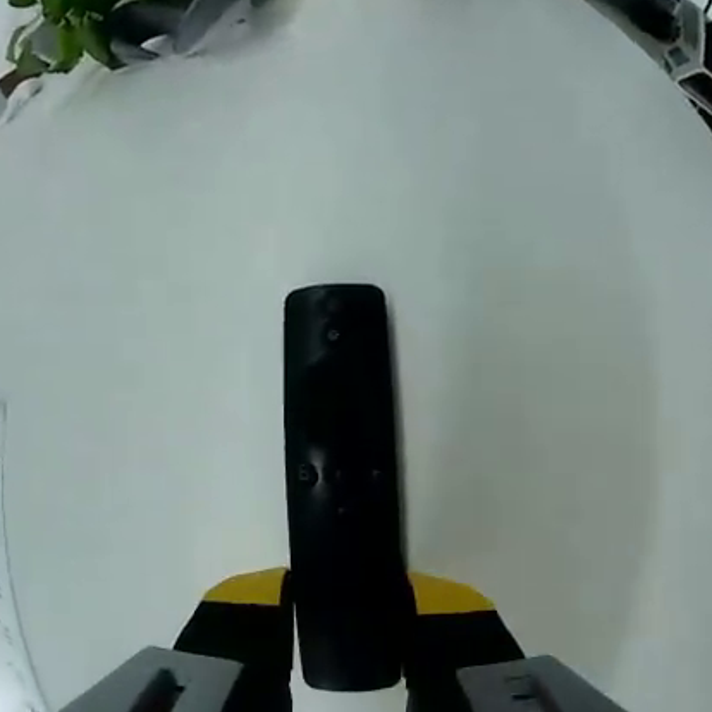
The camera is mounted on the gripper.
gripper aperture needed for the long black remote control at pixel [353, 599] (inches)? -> 1.4 in
